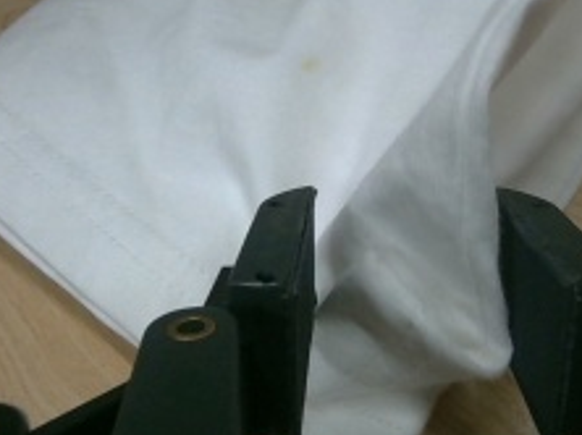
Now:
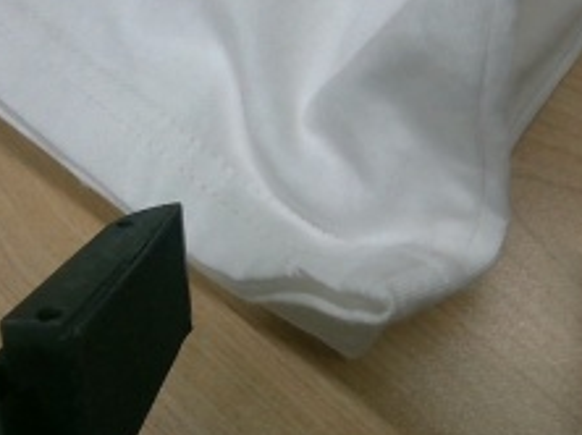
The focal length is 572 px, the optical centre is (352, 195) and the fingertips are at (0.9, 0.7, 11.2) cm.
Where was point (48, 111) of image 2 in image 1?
[72, 254]
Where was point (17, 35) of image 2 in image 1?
[42, 176]
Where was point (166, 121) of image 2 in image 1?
[186, 262]
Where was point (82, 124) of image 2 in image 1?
[105, 267]
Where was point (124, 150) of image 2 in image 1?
[145, 294]
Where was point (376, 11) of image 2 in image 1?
[384, 147]
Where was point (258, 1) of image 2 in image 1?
[272, 137]
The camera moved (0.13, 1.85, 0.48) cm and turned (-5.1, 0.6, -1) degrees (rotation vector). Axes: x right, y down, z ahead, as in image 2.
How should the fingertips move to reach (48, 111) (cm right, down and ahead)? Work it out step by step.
In image 1: (72, 254)
Lens distortion: small
Without the rotation = (72, 254) rotated by (5.1, -0.6, 1) degrees = (65, 198)
Shift in y = 198 - 111 = 87 px
Pixels from centre = 198 - 195 = 3 px
Depth = (focal length * move down - pixels from centre * move ahead) / shift = (572 * 1.85 - 3 * 0.48) / 87 = (1058.2 - 1.44) / 87 = 1056.76 / 87 = 12.1 cm
Right of the camera = (x - centre x) * depth / focal length = (48 - 352) * 12.1 / 572 = -6.4 cm
Down from the camera = (y - centre y) * depth / focal length = (111 - 195) * 12.1 / 572 = -1.8 cm
Offset = (right, down, depth) - fingertips = (-6.4, -1.8, 12.1) - (0.9, 0.7, 11.2) = (-7.3, -2.5, 0.9) cm
Would closing now pinch that exact spot? no
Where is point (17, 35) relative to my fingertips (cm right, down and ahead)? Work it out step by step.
In image 1: (42, 176)
Lens distortion: small
Without the rotation = (42, 176) rotated by (5.1, -0.6, 1) degrees = (33, 119)
Shift in y = 119 - 35 = 84 px
Pixels from centre = 119 - 195 = -76 px
Depth = (focal length * move down - pixels from centre * move ahead) / shift = (572 * 1.85 - (-76) * 0.48) / 84 = (1058.2 - (-36.48)) / 84 = 1094.68 / 84 = 13.0 cm
Right of the camera = (x - centre x) * depth / focal length = (17 - 352) * 13.0 / 572 = -7.6 cm
Down from the camera = (y - centre y) * depth / focal length = (35 - 195) * 13.0 / 572 = -3.6 cm
Offset = (right, down, depth) - fingertips = (-7.6, -3.6, 13.0) - (0.9, 0.7, 11.2) = (-8.5, -4.3, 1.8) cm
Would closing now pinch that exact spot? no
